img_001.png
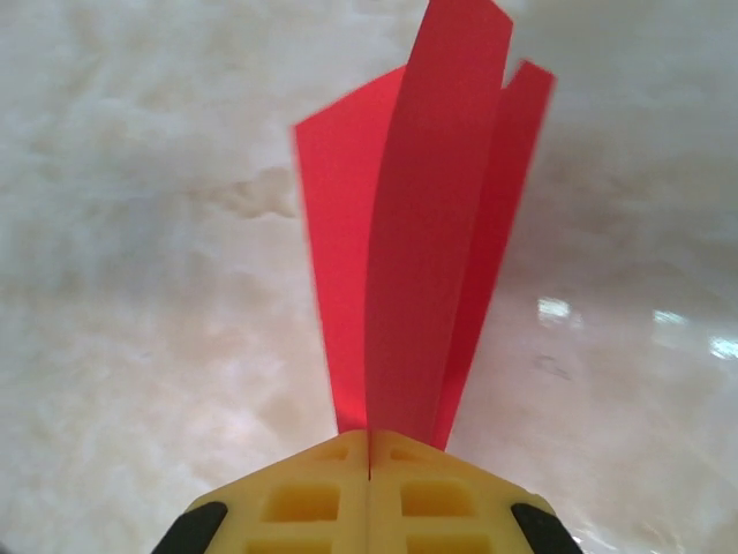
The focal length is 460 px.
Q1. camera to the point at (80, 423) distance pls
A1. Around 0.30 metres.

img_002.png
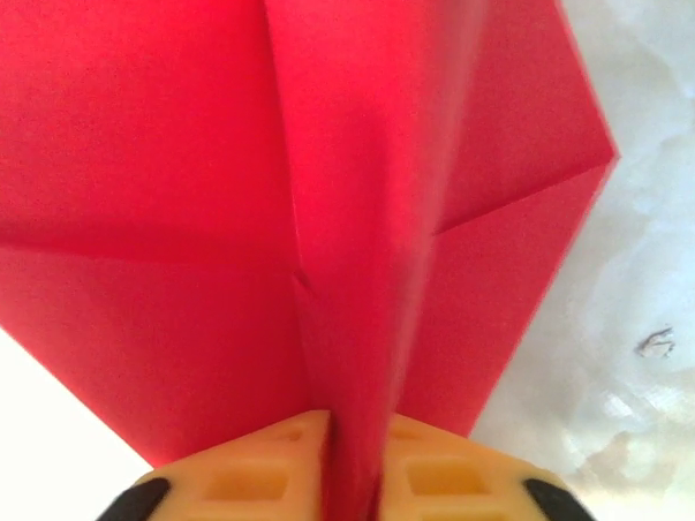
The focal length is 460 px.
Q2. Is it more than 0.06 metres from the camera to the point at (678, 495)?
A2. Yes.

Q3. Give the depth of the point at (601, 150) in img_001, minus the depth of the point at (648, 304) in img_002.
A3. 0.09 metres.

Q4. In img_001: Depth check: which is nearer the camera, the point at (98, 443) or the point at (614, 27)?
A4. The point at (614, 27).

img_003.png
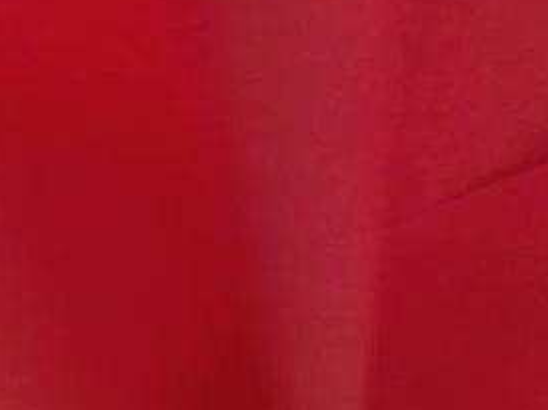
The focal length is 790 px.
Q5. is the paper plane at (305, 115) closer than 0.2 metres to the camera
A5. Yes.

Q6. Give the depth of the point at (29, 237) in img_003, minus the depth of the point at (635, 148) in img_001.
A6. -0.07 metres.

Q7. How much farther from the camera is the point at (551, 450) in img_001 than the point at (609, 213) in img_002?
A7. 0.09 metres.

